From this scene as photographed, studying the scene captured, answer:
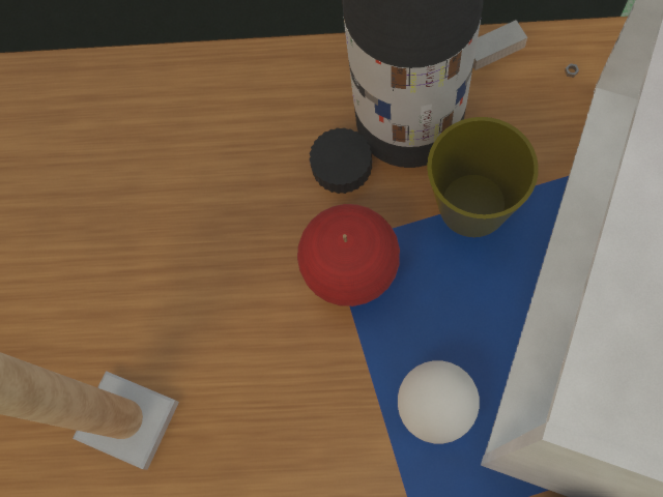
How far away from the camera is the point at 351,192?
63.3 centimetres

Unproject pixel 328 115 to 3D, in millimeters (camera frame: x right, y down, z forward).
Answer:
(-2, -110, 655)

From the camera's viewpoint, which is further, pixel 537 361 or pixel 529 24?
pixel 529 24

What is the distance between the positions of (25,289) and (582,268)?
43.1cm

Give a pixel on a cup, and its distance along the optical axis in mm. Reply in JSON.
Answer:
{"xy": [481, 174], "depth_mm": 621}

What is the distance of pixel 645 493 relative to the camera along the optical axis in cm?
36.3

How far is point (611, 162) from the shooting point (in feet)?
2.012

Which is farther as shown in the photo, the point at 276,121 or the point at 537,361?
the point at 276,121

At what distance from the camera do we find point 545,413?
1.838 ft

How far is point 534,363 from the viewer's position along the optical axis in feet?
1.875

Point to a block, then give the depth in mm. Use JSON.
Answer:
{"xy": [498, 44], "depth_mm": 645}

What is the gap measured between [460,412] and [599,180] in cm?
22.1

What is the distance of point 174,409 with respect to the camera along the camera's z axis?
58.8cm

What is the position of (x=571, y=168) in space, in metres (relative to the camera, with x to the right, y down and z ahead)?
(0.191, -0.064, 0.622)

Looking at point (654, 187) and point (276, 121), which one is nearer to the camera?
point (654, 187)

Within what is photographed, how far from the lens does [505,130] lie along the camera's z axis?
56.1cm

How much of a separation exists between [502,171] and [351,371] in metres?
0.190

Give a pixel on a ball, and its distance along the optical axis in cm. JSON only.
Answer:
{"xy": [438, 402], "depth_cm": 52.1}

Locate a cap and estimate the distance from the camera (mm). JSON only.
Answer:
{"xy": [341, 161], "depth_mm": 621}

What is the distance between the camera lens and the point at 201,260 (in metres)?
0.626

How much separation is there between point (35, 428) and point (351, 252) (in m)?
0.272
